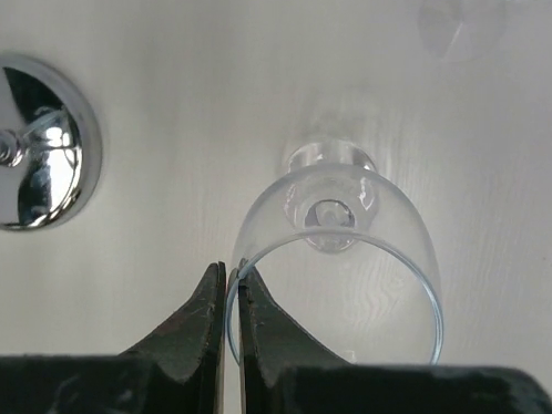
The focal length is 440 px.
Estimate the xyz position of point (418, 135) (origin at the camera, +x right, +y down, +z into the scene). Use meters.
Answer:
(0.107, -0.054, 0.336)

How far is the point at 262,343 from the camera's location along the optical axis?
0.080m

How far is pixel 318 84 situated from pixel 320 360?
287mm

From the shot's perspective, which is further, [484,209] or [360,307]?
[360,307]

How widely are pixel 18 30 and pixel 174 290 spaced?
250 mm

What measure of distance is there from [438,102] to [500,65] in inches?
1.91

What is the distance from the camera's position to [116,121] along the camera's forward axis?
347 millimetres

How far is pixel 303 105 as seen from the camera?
1.105ft

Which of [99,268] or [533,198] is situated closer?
[533,198]

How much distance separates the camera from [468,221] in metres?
0.346

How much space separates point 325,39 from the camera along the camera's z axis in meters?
0.327

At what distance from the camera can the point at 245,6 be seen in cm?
32.6

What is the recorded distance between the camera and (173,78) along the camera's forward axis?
0.338m

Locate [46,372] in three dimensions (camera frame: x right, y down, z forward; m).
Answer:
(-0.018, 0.013, 0.032)

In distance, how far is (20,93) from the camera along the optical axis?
1.079ft

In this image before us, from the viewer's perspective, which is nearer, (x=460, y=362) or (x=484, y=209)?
(x=484, y=209)

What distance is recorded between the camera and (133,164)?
13.88 inches

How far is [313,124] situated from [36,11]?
0.784 feet

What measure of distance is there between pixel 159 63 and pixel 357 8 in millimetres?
155

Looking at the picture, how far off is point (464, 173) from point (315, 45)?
14.9 cm

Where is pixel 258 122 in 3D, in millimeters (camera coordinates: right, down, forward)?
(-14, -66, 341)
